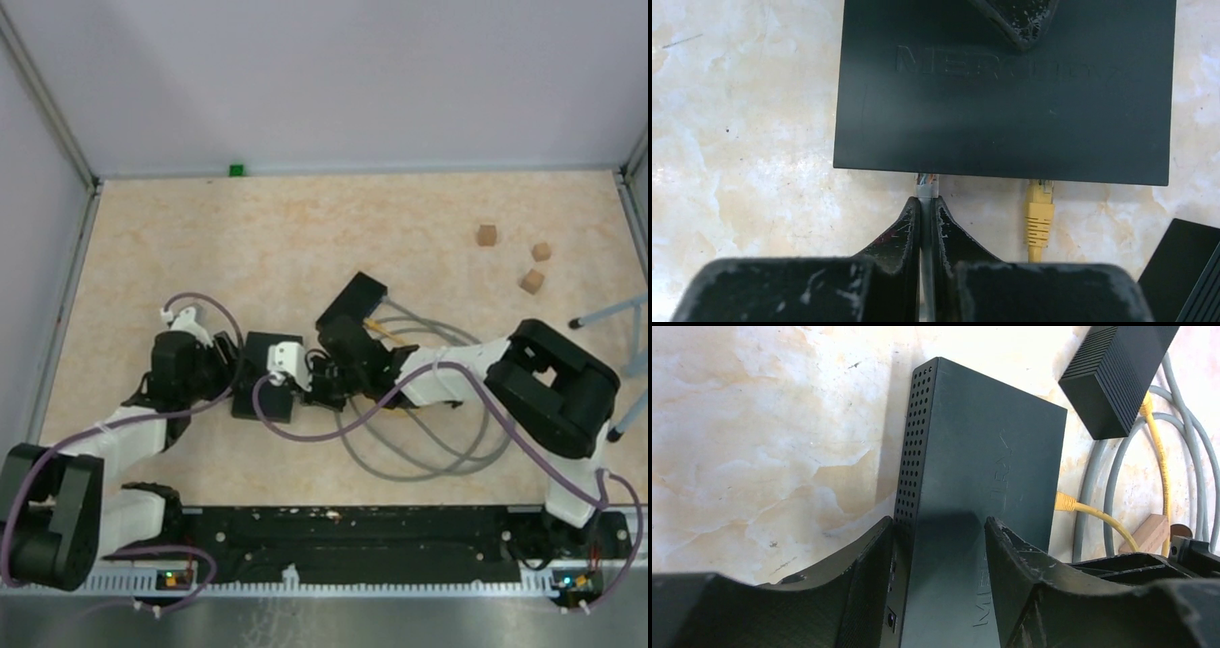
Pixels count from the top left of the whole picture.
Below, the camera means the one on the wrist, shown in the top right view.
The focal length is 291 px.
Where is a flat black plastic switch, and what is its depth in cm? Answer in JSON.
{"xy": [953, 121], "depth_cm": 13.0}
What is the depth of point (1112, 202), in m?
0.162
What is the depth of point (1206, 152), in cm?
16.8
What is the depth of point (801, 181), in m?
0.147
